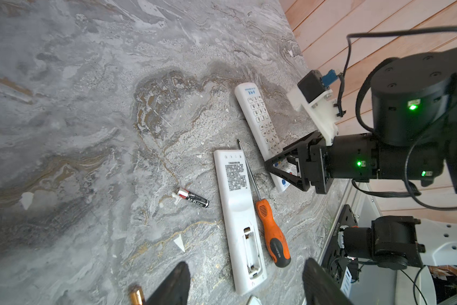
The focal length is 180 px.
Operator: Ignore everything else; how wide is the white remote at pixel (245, 246)?
Robot: 4.7 cm, roughly.
Operator: Let me check the distance from the screwdriver at pixel (273, 235) to the white remote at pixel (245, 246).
Robot: Close to 5.5 cm.
